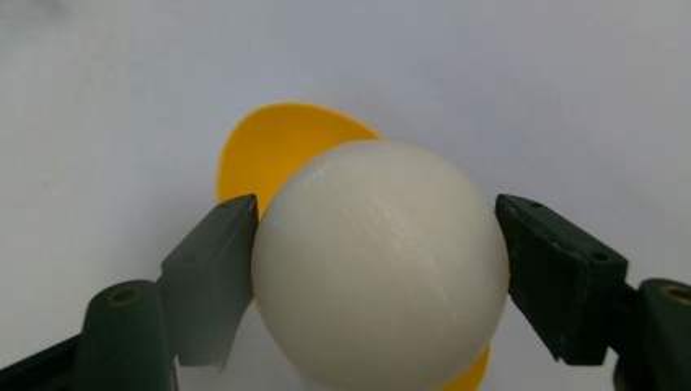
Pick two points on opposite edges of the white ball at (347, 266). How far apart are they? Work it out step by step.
Physical span ≈ 6.3 cm
Endpoints: (253, 266), (507, 266)
Span in the image = 507 − 253 = 254 px
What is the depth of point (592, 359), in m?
0.070
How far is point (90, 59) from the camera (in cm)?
22.6
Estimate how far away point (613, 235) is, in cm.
17.8
